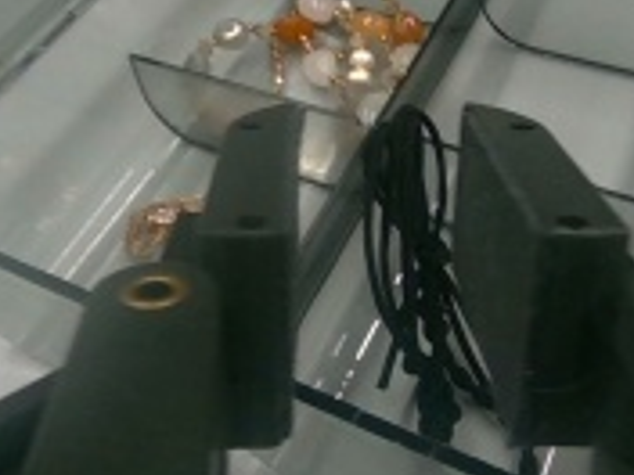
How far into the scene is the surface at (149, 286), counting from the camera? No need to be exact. About 7 cm.
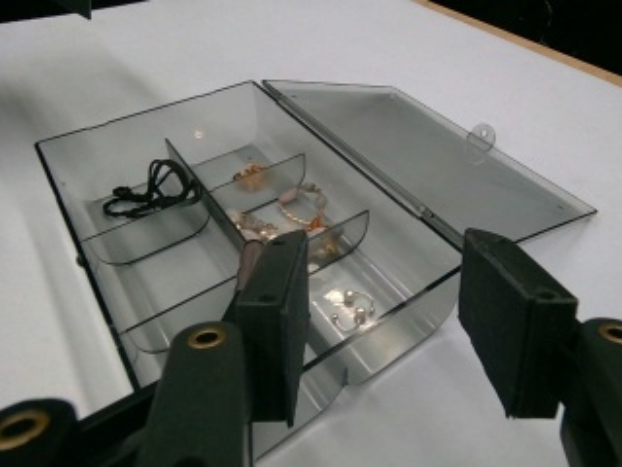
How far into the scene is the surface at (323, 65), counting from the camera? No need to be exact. About 38 cm.
